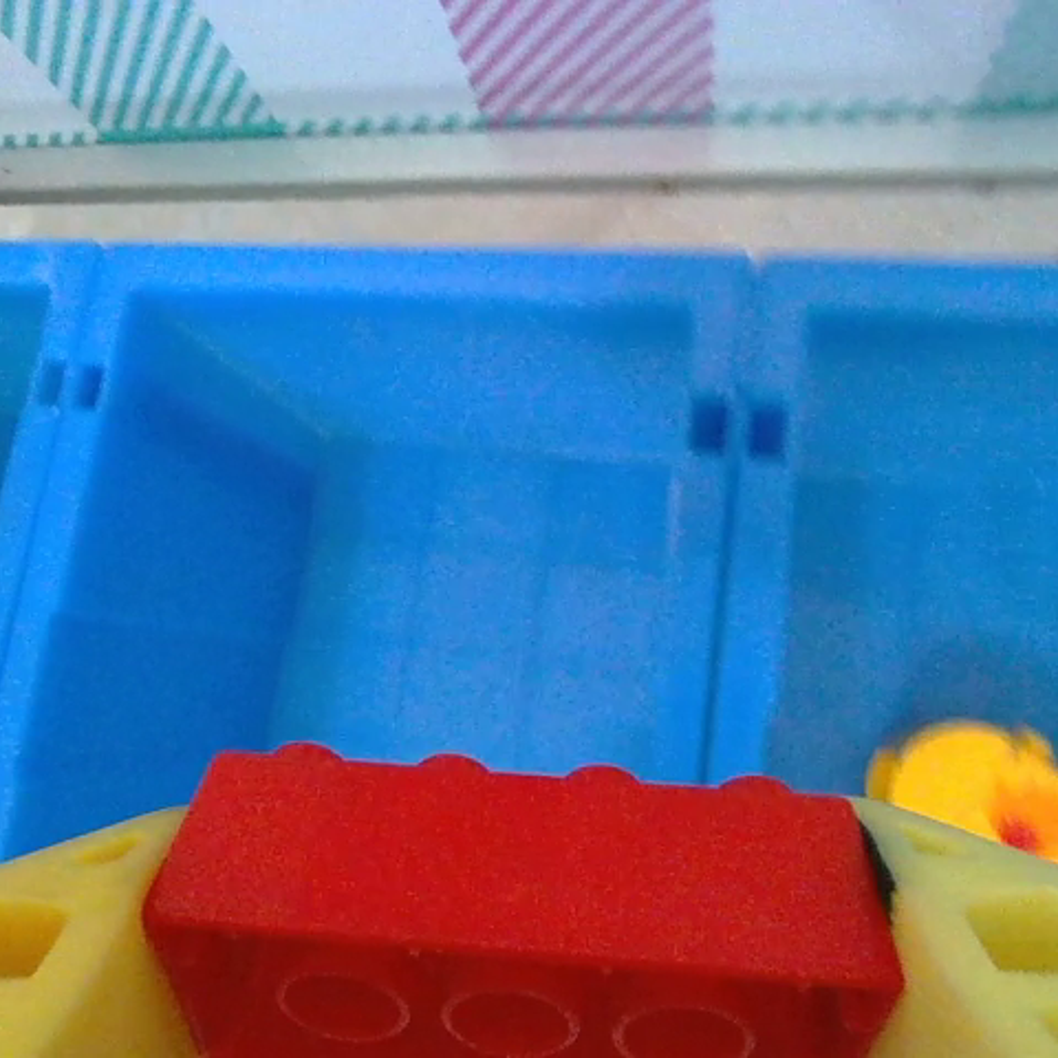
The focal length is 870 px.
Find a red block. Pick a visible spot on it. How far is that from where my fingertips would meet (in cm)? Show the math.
Where the fingertips would meet: pixel (510, 858), depth ≈ 9.3 cm
Red block: pixel (441, 909), depth ≈ 6.7 cm
Forward = object depth - fingertip depth = 6.7 - 9.3 = -2.6 cm
Right of the fingertips ≈ -0.6 cm
Down from the fingertips ≈ -0.6 cm
Straight-line distance = √(forward² + right² + down²) = √((-2.6)² + (-0.6)² + (-0.6)²) = 2.7 cm
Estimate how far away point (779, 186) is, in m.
0.307
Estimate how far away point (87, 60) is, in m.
0.334
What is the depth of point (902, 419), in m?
0.208
